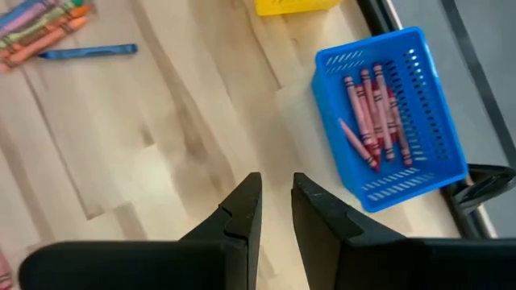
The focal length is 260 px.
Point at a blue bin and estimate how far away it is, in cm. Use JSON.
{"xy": [397, 49], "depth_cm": 27.2}
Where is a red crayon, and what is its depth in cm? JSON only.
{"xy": [369, 159], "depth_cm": 28.5}
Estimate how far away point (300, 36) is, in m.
0.293
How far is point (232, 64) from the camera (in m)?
0.281
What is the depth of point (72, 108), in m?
0.256
